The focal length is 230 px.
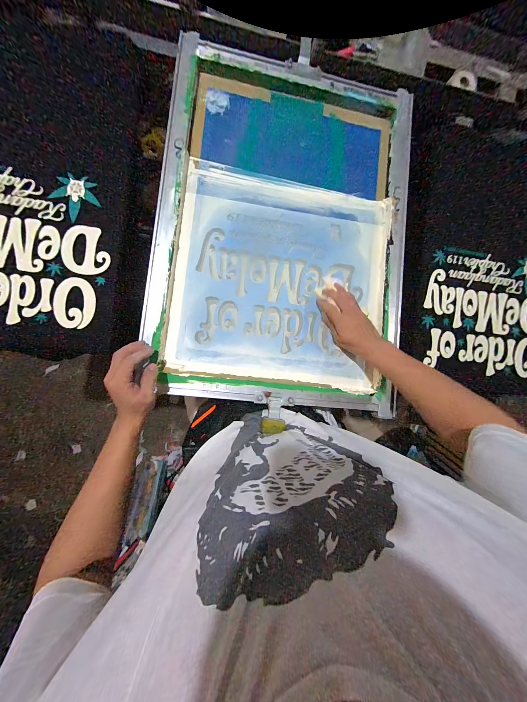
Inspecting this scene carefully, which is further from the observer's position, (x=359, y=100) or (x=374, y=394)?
(x=359, y=100)

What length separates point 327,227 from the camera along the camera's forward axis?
53.9 cm

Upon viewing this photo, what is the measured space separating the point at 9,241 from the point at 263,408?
635 millimetres

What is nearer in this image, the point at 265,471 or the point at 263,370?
the point at 265,471

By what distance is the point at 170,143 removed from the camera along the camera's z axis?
1.518ft

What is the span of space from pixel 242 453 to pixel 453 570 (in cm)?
25.0

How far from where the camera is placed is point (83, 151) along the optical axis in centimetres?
58.3

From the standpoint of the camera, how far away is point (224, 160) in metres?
0.53

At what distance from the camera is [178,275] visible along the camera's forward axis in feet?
1.55

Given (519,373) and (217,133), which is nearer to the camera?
(217,133)

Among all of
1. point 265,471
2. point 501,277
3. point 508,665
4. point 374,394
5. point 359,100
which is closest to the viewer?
point 508,665

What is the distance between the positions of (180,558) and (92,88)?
38.78 inches

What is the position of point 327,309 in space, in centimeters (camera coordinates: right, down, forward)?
(13.7, -8.8, 48.3)

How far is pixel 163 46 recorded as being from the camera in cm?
60.1

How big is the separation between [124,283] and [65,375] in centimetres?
23.4

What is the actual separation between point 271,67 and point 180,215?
16.09 inches

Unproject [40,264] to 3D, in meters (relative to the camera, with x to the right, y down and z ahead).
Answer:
(-0.471, -0.183, 0.479)

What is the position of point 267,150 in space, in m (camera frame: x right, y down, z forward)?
(0.009, -0.490, 0.553)

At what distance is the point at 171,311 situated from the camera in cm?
46.6

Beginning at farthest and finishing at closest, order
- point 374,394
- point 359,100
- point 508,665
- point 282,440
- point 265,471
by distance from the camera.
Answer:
1. point 359,100
2. point 374,394
3. point 282,440
4. point 265,471
5. point 508,665

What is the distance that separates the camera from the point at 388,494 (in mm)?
212

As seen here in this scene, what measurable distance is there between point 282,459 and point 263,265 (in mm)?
401

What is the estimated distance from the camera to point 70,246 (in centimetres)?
48.7
